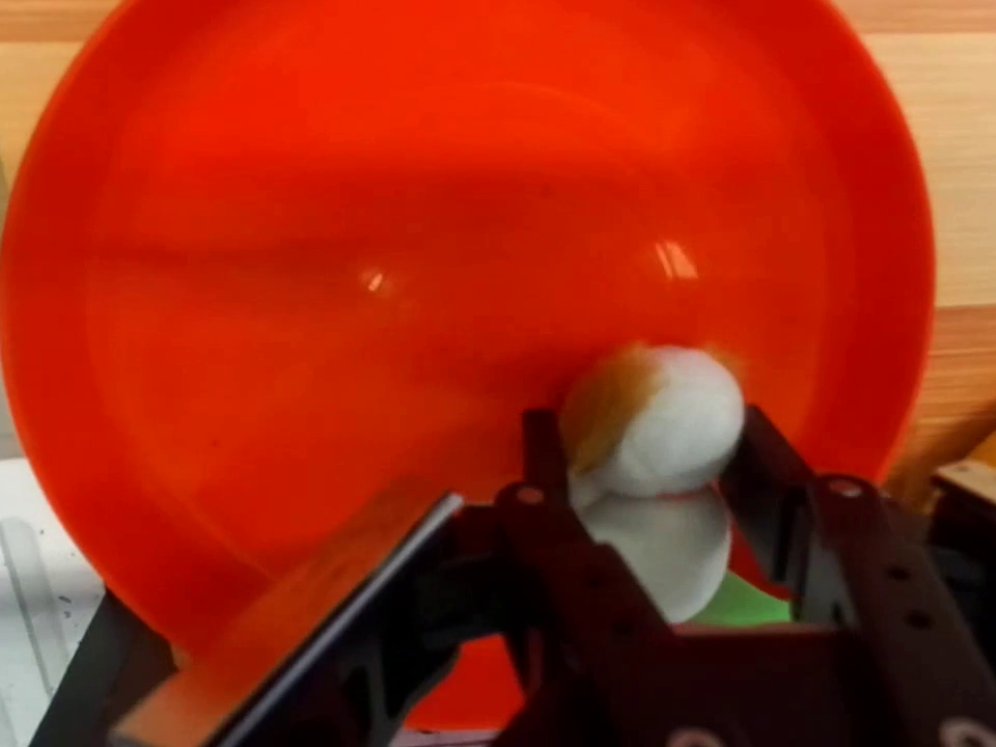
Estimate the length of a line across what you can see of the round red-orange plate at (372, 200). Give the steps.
True size ≈ 17.6 cm
Edges: (4, 367), (905, 130)
Size in the image = √((905 - 4)² + (367 - 130)²) = 932 px
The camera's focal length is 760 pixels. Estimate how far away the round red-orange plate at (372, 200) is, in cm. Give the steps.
Distance = focal length · true size / size in the image = 760 · 17.6 / 932 = 14.4 cm
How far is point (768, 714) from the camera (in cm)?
8.0
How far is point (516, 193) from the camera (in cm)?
15.5
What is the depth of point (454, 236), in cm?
15.7
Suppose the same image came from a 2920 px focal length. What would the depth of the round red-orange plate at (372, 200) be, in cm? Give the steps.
Distance = focal length · true size / size in the image = 2920 · 17.6 / 932 = 55.1 cm
